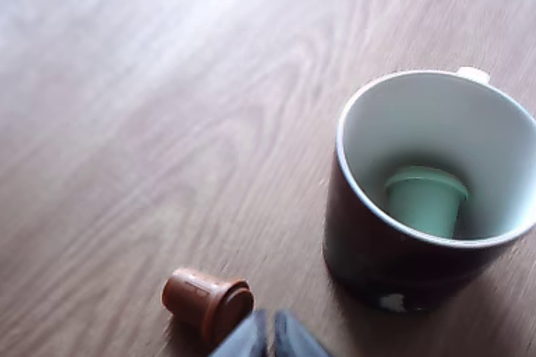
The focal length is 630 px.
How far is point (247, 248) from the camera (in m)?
0.301
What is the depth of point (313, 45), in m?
0.377
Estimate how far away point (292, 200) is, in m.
0.318
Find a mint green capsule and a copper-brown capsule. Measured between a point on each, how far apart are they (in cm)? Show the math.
Mint green capsule: at (425, 198), depth ≈ 27.5 cm
Copper-brown capsule: at (207, 303), depth ≈ 25.8 cm
Difference across the image ≈ 10.3 cm
Depth difference = 27.5 - 25.8 = 1.7 cm
Straight-line distance = √(difference across the image² + depth difference²) = √(10.3² + 1.7²) = 10.4 cm
